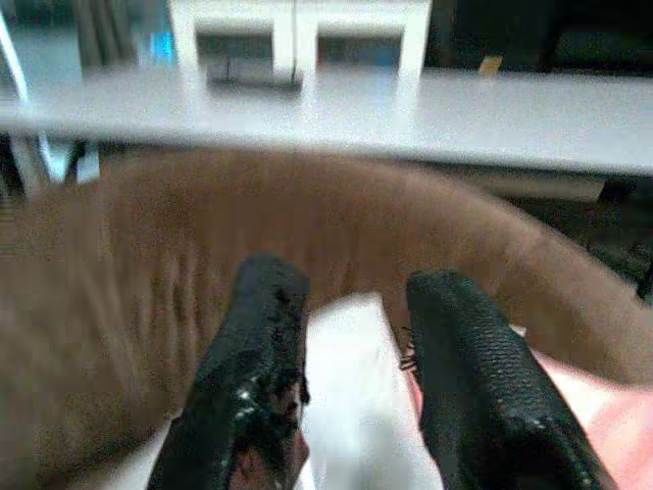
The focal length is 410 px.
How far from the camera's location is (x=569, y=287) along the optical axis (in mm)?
379

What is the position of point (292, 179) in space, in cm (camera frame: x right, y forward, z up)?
(-4.3, 47.7, 7.5)

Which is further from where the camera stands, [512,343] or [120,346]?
[120,346]

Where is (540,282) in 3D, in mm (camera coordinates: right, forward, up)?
(197, 384, -36)

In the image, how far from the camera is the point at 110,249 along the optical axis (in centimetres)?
47.1

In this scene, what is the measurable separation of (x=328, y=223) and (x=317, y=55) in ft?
2.657

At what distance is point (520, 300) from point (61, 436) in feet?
1.764

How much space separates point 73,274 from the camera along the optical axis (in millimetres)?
462

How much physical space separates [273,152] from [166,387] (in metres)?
0.313

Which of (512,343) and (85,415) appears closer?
(512,343)

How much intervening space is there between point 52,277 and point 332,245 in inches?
12.31

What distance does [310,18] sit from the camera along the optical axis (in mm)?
1051

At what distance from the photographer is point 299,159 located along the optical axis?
0.494 meters

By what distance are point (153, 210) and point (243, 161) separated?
0.119 meters

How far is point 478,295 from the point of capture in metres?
0.081

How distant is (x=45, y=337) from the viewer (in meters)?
0.454

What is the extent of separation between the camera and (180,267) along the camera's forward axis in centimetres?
47.2

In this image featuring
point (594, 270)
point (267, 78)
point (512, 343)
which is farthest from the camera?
point (267, 78)

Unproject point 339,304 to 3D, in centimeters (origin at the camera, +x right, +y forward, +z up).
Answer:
(1.1, 43.8, -6.5)

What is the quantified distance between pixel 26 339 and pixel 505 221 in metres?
0.531

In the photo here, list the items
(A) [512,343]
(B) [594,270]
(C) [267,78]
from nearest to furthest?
(A) [512,343] < (B) [594,270] < (C) [267,78]

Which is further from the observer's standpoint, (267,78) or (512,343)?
(267,78)

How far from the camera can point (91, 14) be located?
1.389m
